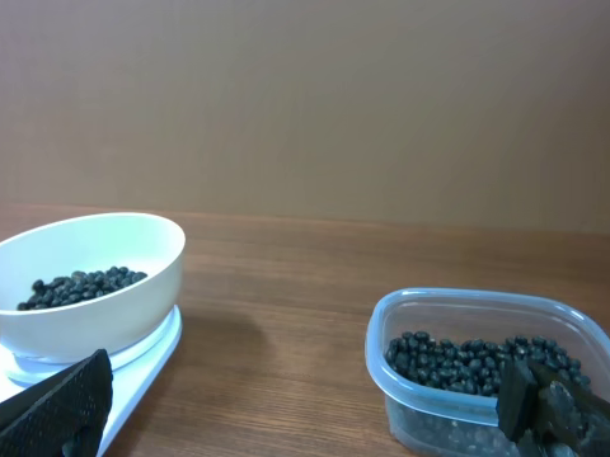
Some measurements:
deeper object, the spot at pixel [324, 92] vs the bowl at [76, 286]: spot at pixel [324, 92]
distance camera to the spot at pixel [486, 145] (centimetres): 55.1
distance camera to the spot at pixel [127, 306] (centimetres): 29.6
